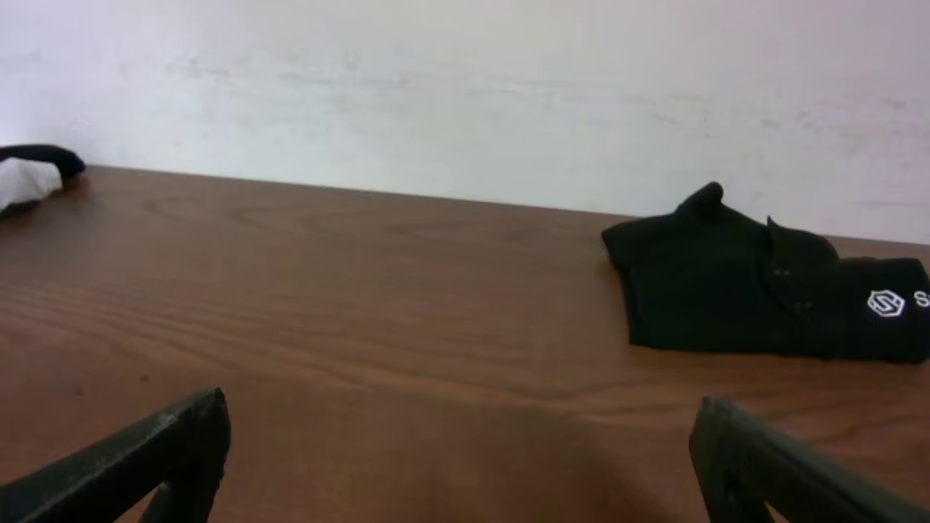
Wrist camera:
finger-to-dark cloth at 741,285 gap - 39.4 cm.
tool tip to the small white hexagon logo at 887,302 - 41.9 cm.
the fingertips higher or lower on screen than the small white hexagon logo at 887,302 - Lower.
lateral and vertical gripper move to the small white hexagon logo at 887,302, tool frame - 32.5 cm to the right, 10.7 cm down.
